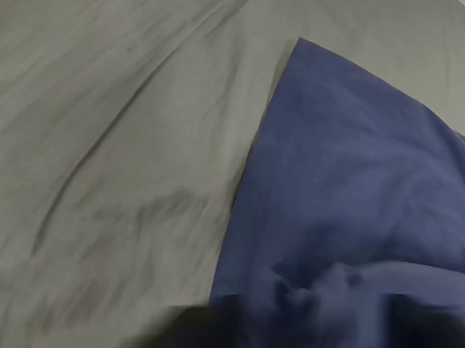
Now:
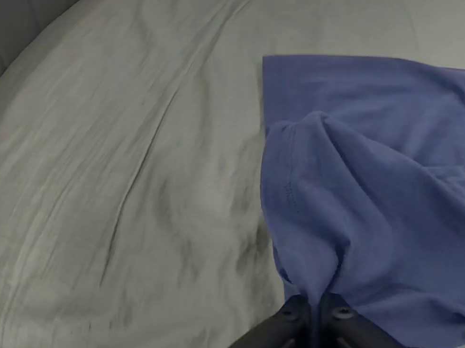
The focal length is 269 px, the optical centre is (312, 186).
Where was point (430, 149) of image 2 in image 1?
[420, 224]
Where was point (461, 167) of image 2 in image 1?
[444, 257]
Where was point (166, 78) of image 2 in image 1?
[170, 25]
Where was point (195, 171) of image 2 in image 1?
[165, 168]
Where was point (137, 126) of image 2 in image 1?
[115, 76]
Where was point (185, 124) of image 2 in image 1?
[171, 98]
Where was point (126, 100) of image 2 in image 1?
[114, 35]
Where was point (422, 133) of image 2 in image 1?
[421, 208]
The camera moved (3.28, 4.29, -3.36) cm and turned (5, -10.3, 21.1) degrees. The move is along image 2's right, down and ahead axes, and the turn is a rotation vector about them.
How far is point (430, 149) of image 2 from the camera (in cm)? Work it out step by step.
Same point in image 1: (420, 224)
Lens distortion: too large to triangulate
Estimated depth ≈ 22.0 cm
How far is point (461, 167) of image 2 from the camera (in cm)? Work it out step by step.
Same point in image 1: (444, 257)
Lens distortion: too large to triangulate
Estimated depth ≈ 21.2 cm
